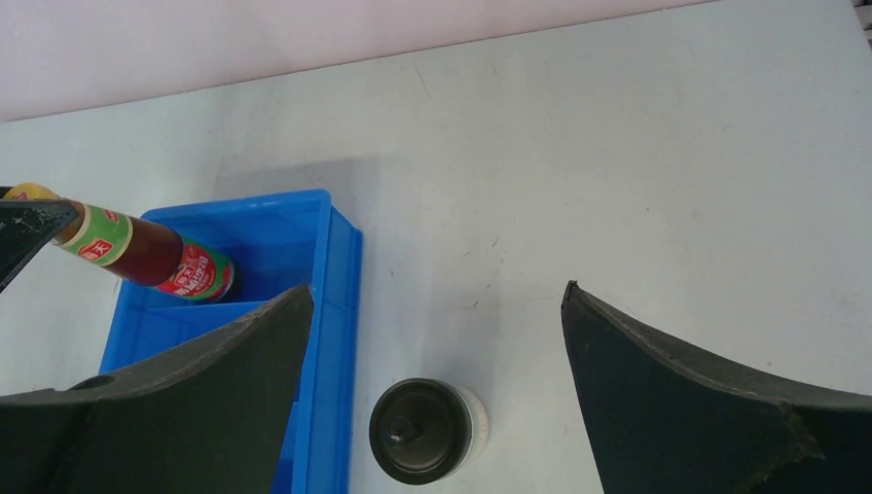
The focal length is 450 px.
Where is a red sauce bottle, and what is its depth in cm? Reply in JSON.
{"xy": [132, 246], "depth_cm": 32.9}
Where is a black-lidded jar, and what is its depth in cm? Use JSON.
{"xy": [428, 421], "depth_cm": 26.8}
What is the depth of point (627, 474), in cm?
9.9
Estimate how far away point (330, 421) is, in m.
0.355
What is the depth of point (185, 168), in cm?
54.2
